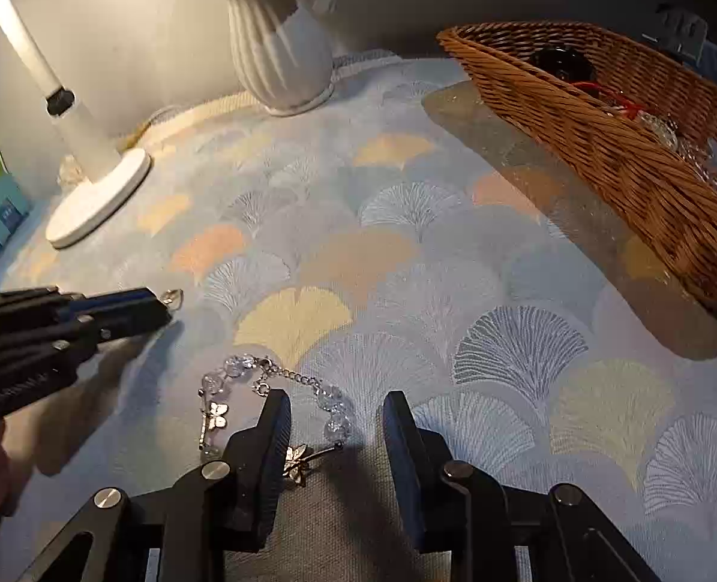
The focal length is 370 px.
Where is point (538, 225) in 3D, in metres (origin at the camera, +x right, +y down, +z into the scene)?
(0.095, -0.035, 0.175)

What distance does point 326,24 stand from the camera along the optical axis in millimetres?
357

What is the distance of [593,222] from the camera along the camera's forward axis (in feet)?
0.552

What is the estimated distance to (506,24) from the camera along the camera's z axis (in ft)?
0.761

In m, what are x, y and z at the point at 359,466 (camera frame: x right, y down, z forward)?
(0.001, 0.063, 0.123)

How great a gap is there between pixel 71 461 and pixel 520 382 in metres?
0.231

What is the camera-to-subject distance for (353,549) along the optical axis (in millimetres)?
103

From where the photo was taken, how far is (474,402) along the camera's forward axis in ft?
0.421

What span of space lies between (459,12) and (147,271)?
0.429m

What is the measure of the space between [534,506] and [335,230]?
171 mm

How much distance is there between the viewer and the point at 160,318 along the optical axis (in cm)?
18.0

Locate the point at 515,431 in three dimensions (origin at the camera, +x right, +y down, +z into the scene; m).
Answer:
(0.057, 0.050, 0.117)

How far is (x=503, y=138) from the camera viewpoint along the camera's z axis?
0.231m

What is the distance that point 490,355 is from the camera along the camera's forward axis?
0.454 feet

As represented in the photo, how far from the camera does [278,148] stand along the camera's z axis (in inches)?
11.46

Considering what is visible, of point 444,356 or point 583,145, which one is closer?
point 444,356

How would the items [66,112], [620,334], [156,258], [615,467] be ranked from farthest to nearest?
[66,112], [156,258], [620,334], [615,467]

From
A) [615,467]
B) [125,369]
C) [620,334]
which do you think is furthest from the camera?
[125,369]

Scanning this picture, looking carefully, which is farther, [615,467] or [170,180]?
[170,180]

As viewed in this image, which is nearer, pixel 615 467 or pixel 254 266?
pixel 615 467

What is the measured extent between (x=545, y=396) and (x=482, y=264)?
0.070 metres

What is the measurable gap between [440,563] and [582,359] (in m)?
0.094

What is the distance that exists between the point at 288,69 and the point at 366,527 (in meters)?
0.340
